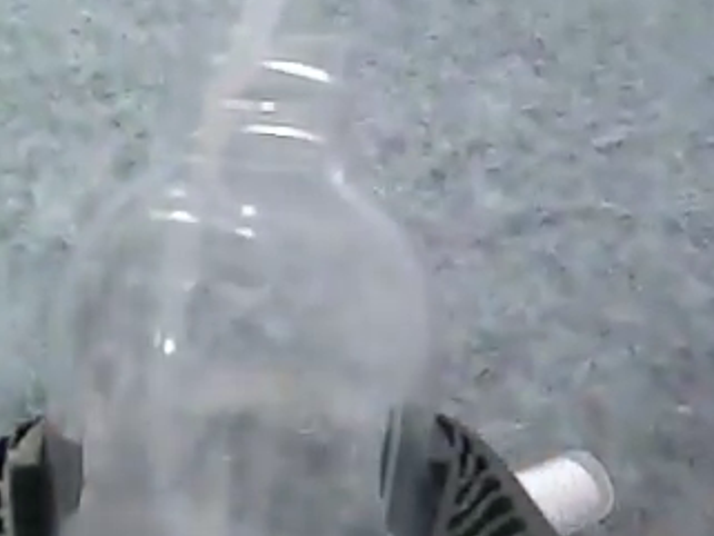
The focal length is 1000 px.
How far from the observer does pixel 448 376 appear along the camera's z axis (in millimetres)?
262

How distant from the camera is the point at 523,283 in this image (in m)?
0.28

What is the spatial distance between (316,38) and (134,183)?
8.6 centimetres

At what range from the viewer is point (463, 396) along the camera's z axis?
260 millimetres

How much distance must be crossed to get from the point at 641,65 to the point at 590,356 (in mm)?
125

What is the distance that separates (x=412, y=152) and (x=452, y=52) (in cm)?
5.0

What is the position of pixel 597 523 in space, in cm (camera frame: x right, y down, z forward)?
(5.7, 6.1, 24.7)

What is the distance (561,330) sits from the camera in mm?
279

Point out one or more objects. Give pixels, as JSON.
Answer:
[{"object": "clear bottle", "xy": [239, 301]}]

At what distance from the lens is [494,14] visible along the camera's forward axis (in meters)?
0.35

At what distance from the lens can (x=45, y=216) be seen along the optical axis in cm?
26.5

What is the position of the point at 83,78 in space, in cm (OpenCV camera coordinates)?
(-8.2, -5.7, 29.7)

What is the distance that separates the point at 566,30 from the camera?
1.164 ft

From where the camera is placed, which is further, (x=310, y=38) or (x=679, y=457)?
(x=310, y=38)

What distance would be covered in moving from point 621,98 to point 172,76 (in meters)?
0.15

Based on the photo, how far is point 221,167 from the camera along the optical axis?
26.0cm

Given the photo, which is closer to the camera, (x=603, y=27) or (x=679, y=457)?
(x=679, y=457)
